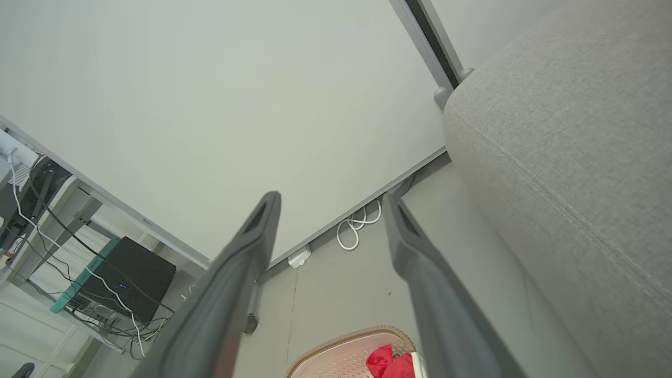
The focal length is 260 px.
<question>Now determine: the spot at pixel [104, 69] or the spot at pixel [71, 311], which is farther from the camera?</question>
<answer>the spot at pixel [71, 311]</answer>
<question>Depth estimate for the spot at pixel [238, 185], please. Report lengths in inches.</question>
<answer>about 31.4 in</answer>
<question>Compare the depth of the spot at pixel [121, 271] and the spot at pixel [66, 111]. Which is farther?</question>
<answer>the spot at pixel [121, 271]</answer>
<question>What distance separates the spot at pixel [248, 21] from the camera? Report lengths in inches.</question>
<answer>about 22.4 in</answer>
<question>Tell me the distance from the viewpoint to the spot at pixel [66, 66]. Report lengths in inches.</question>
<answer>about 23.0 in</answer>
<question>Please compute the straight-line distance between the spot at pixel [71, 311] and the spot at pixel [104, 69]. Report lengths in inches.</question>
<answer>about 64.0 in</answer>
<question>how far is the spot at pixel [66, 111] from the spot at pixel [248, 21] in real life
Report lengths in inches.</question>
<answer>about 21.4 in</answer>
